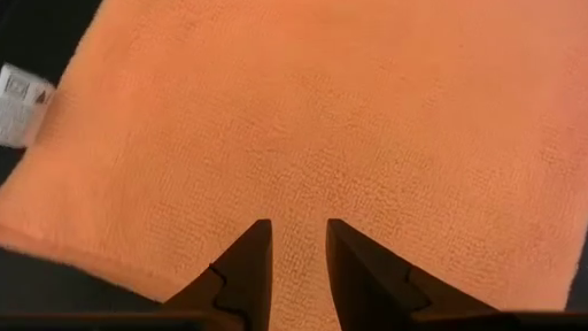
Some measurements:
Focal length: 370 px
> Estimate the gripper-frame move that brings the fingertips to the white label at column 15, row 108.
Left by 98 millimeters, up by 33 millimeters and forward by 32 millimeters.
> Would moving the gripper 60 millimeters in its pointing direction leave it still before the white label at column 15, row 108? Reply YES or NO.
NO.
